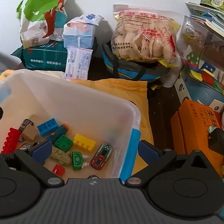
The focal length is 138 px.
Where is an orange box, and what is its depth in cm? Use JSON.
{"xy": [195, 121], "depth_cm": 27.3}
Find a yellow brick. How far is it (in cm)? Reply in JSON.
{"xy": [84, 142], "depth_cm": 28.7}
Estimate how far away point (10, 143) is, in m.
0.257
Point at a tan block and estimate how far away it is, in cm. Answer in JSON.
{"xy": [30, 131], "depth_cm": 28.7}
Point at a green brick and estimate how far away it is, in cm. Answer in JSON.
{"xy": [63, 141], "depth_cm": 28.9}
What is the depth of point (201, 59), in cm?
30.7
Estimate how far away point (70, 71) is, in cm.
42.0
